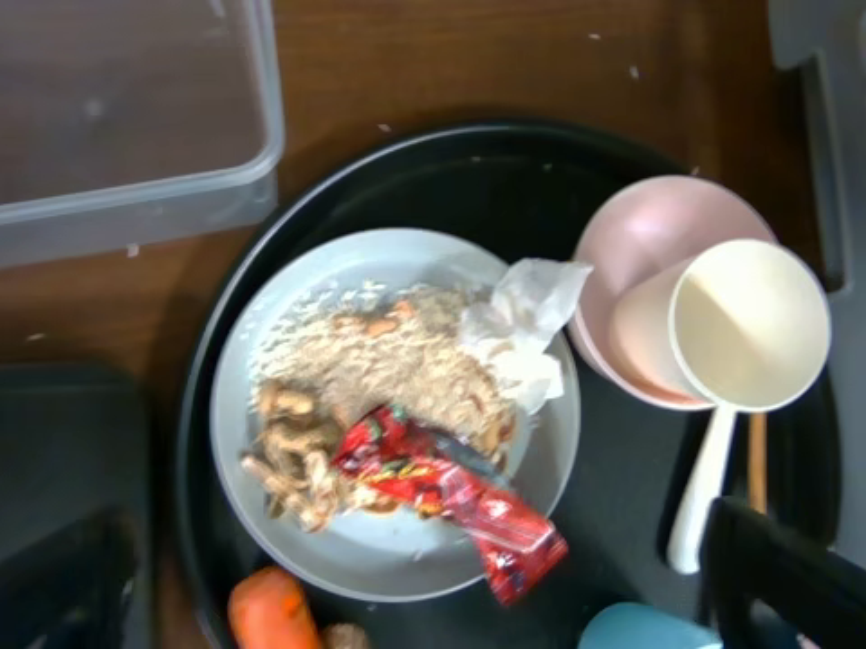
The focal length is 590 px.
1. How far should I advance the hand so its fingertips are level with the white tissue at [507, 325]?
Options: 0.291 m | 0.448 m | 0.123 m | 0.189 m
0.189 m
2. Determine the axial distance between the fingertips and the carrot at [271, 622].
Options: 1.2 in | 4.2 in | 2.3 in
4.2 in
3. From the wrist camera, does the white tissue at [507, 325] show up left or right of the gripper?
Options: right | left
right
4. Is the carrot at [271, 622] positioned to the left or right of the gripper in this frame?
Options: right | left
left
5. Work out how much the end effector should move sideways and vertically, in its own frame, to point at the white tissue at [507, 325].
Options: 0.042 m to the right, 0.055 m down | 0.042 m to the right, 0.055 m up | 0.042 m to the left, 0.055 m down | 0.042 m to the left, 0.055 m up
0.042 m to the right, 0.055 m down
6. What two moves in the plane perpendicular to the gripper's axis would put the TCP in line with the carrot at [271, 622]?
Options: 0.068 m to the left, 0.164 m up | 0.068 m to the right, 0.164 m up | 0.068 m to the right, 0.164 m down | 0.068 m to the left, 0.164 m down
0.068 m to the left, 0.164 m down
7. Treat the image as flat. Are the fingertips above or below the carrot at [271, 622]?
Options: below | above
above
